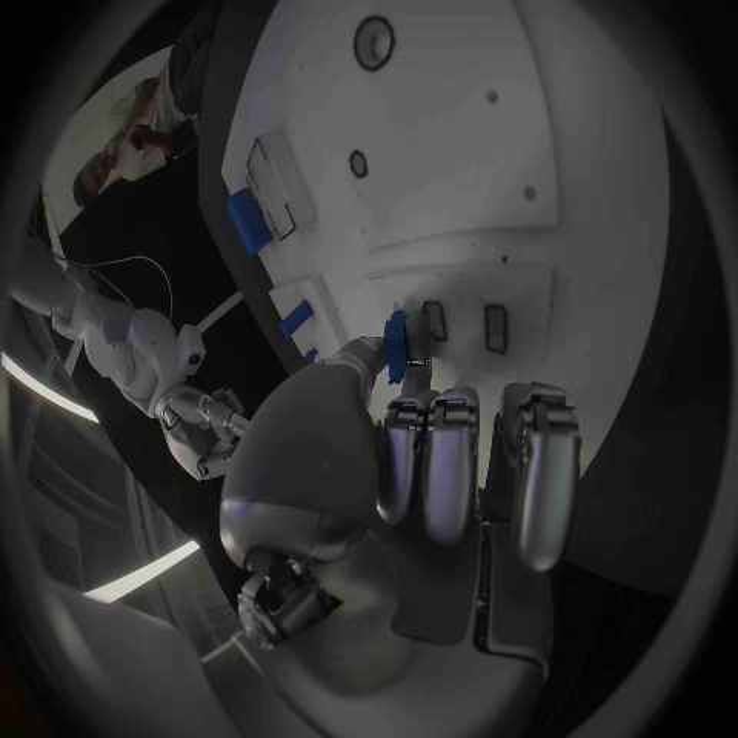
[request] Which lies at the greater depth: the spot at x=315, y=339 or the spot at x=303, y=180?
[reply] The spot at x=315, y=339.
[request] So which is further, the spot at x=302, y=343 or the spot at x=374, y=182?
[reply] The spot at x=302, y=343 lies farther out.
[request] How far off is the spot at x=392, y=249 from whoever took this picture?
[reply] Close to 115 mm.
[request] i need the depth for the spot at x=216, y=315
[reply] Roughly 1092 mm from the viewpoint.
